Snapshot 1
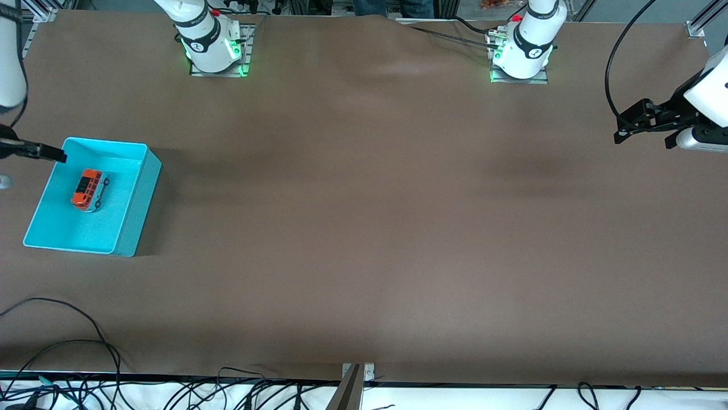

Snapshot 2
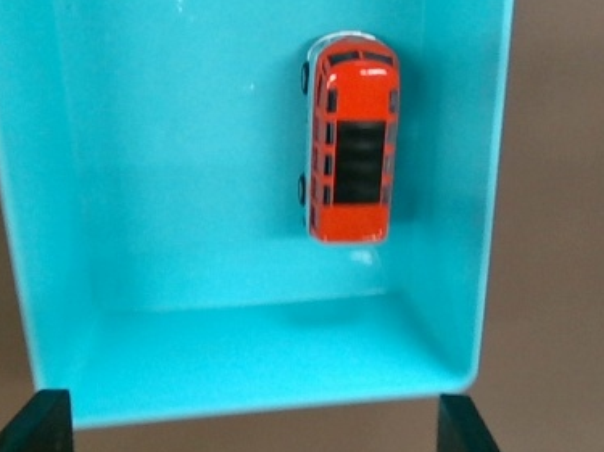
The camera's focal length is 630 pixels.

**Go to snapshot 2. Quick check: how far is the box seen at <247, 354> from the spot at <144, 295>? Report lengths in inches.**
3.4

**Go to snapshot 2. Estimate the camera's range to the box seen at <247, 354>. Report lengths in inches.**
15.5

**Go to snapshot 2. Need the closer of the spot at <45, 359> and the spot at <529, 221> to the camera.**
spot at <45, 359>

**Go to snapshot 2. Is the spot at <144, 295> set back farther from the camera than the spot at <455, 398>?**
Yes.

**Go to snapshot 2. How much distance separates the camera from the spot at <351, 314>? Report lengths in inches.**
16.9

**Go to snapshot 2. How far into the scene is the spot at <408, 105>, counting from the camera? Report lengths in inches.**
15.6

